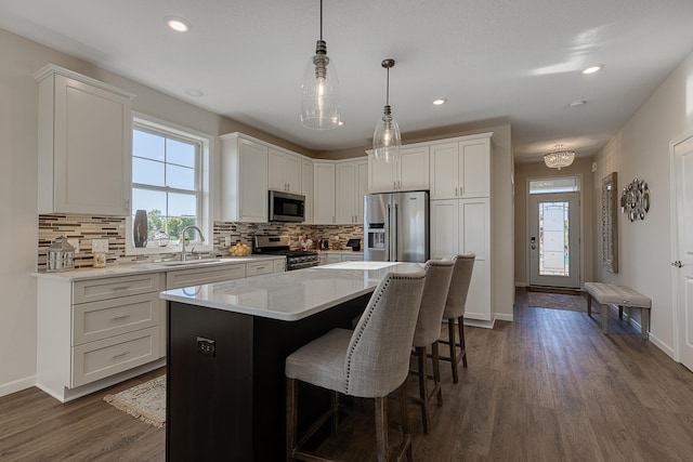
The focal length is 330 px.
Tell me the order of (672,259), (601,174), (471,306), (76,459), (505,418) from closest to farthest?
(76,459) < (505,418) < (672,259) < (471,306) < (601,174)

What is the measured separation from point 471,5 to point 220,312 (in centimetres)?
237

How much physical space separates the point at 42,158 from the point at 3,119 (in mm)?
335

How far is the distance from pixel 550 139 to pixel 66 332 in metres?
6.35

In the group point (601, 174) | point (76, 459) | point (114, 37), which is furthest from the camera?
point (601, 174)

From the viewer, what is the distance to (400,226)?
14.3 ft

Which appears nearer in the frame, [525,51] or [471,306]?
[525,51]

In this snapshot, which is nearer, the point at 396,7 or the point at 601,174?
the point at 396,7

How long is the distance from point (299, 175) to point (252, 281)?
3.37 meters

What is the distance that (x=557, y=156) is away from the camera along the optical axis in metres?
5.25

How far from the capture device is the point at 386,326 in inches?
49.4

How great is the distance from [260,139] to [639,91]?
4.54 m

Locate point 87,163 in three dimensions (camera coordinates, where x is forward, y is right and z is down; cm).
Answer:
(260, -205, -53)

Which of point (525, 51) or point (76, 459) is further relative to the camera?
point (525, 51)

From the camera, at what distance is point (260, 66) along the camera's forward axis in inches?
115

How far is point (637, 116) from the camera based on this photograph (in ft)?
13.1

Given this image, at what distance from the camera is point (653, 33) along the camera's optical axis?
2.40 metres

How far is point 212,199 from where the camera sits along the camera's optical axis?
3994mm

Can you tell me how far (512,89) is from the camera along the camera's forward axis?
3.36 meters

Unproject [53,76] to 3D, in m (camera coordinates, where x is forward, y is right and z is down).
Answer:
(2.42, -2.16, -1.14)

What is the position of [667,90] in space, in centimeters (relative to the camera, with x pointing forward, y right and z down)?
(314, 307, -135)

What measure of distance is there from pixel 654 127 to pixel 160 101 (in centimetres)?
519

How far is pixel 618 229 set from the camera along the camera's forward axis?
186 inches
